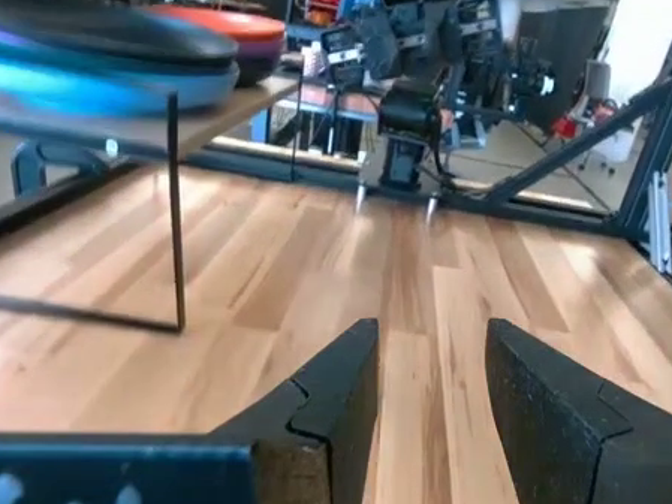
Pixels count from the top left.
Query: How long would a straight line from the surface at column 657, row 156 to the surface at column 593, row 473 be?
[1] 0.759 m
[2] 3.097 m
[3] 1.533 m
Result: 1
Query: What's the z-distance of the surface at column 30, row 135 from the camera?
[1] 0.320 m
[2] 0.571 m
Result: 1
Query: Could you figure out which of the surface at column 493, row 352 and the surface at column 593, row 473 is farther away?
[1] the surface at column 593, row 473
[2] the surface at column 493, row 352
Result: 2
